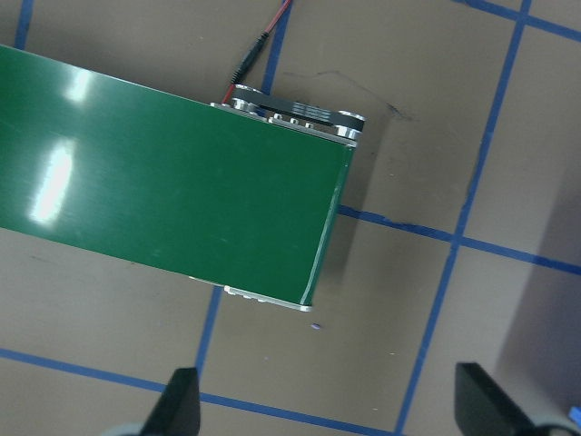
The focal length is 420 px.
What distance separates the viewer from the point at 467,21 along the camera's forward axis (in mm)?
432

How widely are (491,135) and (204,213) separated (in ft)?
1.02

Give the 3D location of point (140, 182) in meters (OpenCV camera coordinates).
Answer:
(-0.136, -0.031, 0.370)

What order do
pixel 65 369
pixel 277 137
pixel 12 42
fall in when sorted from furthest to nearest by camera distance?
1. pixel 65 369
2. pixel 12 42
3. pixel 277 137

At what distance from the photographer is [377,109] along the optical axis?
0.44 m

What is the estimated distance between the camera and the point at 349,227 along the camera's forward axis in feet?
1.49

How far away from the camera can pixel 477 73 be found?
1.440ft

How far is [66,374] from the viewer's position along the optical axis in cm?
45.6

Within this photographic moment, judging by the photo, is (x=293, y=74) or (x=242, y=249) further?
(x=293, y=74)

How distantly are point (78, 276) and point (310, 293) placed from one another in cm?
24.8

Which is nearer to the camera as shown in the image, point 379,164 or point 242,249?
point 242,249

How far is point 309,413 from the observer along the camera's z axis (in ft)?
1.57

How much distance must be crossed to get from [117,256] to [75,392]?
195 mm

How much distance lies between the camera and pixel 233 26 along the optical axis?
16.49 inches

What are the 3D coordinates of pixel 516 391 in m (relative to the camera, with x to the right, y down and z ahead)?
(0.261, 0.204, 0.490)

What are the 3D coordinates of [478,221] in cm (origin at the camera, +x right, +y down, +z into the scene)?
(20.2, 0.4, 46.0)

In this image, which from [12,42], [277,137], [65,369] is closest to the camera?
[277,137]

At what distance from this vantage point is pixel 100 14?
0.41 metres

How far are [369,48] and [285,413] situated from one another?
0.41 m

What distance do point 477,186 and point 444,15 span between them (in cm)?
18.1

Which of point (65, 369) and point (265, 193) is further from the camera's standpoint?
point (65, 369)

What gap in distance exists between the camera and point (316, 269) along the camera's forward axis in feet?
1.27

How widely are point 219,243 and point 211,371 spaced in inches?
6.72
